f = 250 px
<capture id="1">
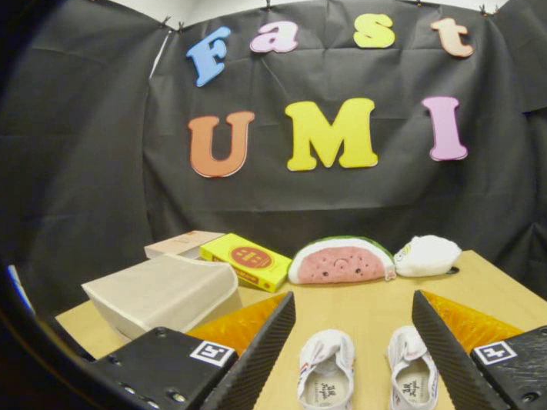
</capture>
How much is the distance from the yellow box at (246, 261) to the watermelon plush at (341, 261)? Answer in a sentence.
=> The yellow box at (246, 261) and the watermelon plush at (341, 261) are 27.5 cm apart.
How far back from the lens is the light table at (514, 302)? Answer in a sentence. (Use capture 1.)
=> The range from the camera to the light table at (514, 302) is 31.9 cm.
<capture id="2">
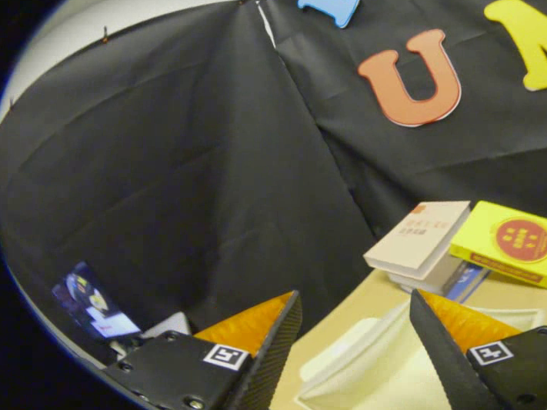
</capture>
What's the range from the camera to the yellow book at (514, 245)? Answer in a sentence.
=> The estimated depth of the yellow book at (514, 245) from the camera is 28.8 cm.
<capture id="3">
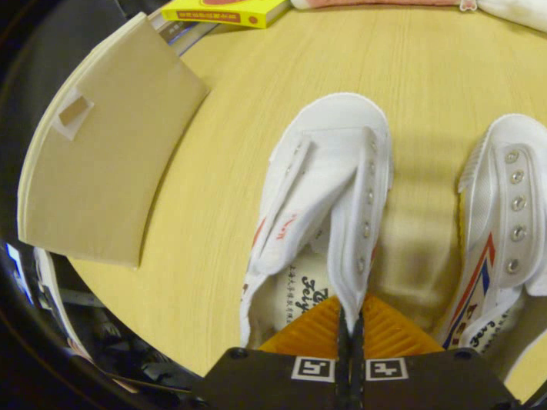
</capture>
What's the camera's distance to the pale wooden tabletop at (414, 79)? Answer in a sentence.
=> From the look of it, the pale wooden tabletop at (414, 79) is 19.7 cm from the camera.
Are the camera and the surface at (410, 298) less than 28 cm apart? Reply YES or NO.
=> YES
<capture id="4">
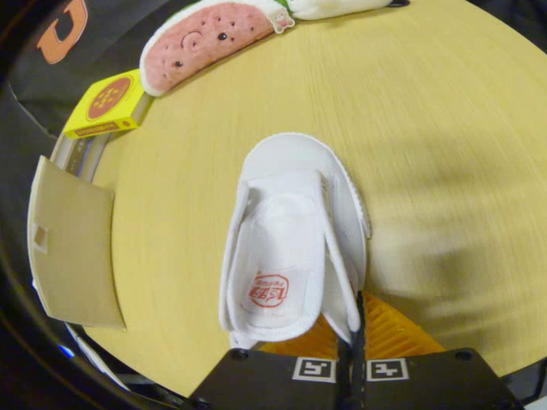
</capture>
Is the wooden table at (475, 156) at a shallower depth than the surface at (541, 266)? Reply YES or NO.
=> NO
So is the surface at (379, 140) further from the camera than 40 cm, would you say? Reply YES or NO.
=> NO
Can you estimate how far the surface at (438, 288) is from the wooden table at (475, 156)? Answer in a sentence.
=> The 3D distance between the wooden table at (475, 156) and the surface at (438, 288) comes to 12.9 cm.
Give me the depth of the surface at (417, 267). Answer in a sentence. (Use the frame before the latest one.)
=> The scene depth at the surface at (417, 267) is 15.4 cm.
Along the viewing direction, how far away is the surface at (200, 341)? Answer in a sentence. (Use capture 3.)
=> The depth of the surface at (200, 341) is 20.1 cm.
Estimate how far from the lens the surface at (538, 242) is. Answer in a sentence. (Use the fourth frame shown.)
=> The surface at (538, 242) appears at a camera distance of 10.3 cm.
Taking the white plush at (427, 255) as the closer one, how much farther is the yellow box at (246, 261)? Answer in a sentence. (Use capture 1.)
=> The depth gap between the white plush at (427, 255) and the farther yellow box at (246, 261) is 16.1 cm.
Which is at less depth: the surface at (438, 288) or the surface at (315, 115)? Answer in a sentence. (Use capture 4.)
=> Of the surface at (438, 288) and the surface at (315, 115), nearest the camera position is the surface at (438, 288).
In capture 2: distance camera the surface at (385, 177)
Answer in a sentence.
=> Relative to the camera, the surface at (385, 177) sits at a depth of 85.8 cm.
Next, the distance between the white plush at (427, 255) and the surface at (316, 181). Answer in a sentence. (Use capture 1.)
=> The distance of the white plush at (427, 255) from the surface at (316, 181) is about 53.6 cm.
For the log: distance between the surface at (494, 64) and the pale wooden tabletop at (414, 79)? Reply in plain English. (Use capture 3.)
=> Straight-line distance, the surface at (494, 64) to the pale wooden tabletop at (414, 79): 12.2 cm.
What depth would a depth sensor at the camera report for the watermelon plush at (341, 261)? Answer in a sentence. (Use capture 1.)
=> The range from the camera to the watermelon plush at (341, 261) is 63.1 cm.
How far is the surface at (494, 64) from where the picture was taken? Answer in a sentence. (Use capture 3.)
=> Along the camera's viewing axis, the surface at (494, 64) is 15.6 cm out.
